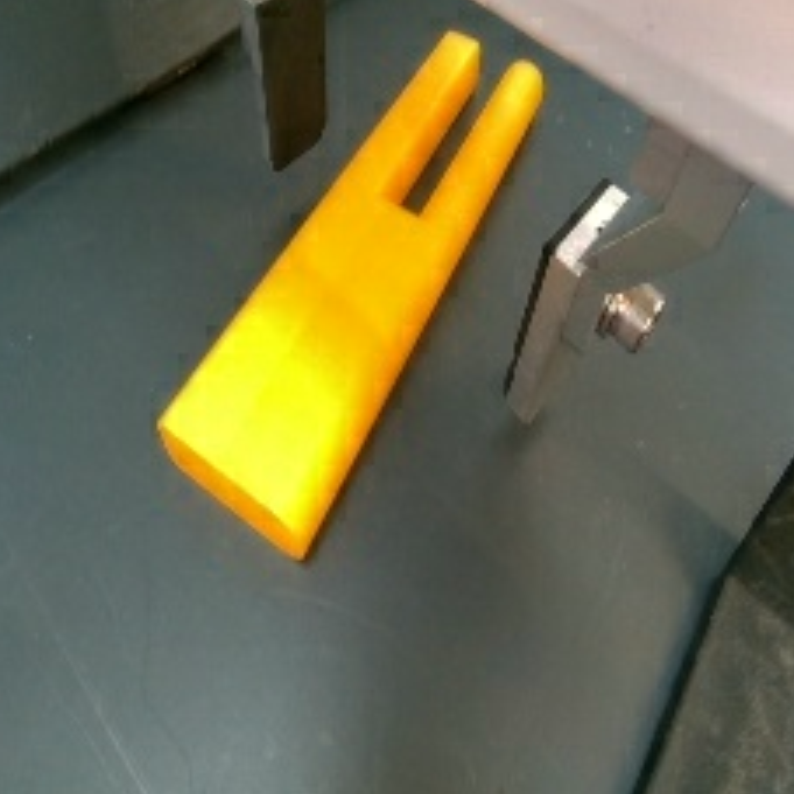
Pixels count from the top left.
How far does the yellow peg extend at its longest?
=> ~14.7 centimeters
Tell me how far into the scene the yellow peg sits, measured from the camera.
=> ~12.2 centimeters
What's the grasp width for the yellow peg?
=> ~3.9 centimeters
